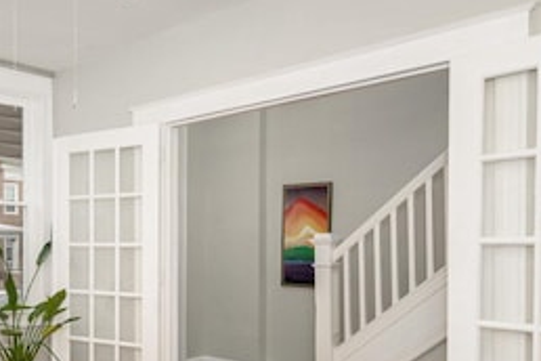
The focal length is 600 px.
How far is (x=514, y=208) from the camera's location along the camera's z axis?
291 centimetres

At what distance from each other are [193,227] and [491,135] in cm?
440

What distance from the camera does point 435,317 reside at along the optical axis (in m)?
4.48

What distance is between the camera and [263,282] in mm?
6419

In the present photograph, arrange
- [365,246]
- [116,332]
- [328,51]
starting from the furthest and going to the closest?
1. [365,246]
2. [116,332]
3. [328,51]

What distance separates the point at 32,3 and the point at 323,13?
5.60ft

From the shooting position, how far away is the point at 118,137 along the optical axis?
4330 millimetres

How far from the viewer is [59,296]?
13.2 feet

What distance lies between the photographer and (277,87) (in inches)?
144

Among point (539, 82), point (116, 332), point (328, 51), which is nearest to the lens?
point (539, 82)

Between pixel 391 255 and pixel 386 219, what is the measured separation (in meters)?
0.53

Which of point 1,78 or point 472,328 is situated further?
point 1,78

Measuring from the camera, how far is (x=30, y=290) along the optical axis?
4511mm

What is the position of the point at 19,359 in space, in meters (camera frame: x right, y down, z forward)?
(-1.79, 1.28, 3.95)

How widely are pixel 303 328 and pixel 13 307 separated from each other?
10.3 feet

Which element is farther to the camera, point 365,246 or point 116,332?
point 365,246

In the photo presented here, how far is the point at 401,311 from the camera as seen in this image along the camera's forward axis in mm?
4606

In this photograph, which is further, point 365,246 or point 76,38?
point 365,246

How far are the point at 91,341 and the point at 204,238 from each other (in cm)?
268

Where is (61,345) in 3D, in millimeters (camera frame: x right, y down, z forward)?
(-1628, 1290, 4407)

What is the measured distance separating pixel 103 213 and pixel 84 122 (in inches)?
31.5

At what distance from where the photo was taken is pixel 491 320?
2889mm

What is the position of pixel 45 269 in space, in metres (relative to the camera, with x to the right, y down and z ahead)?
(-1.83, 0.72, 4.62)
